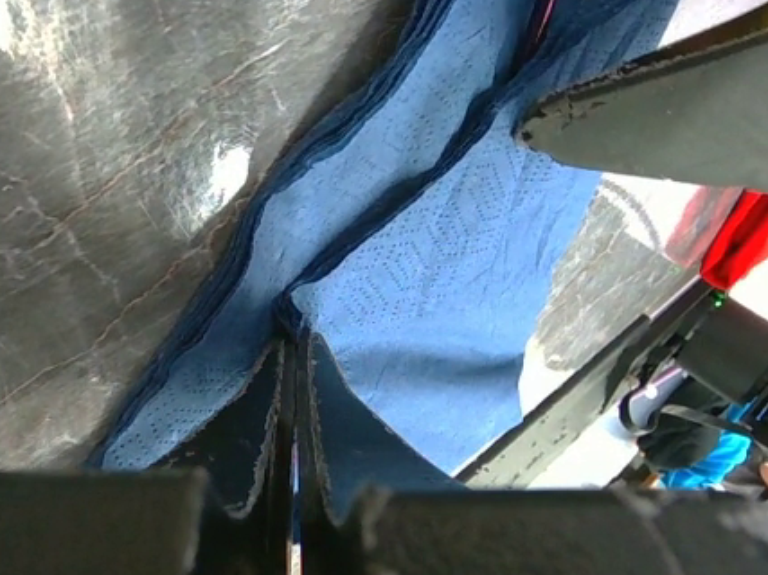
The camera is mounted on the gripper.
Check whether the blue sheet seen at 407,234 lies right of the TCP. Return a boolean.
true

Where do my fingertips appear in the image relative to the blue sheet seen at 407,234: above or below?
below

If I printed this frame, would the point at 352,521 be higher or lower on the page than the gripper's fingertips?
lower

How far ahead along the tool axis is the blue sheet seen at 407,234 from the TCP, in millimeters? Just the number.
15

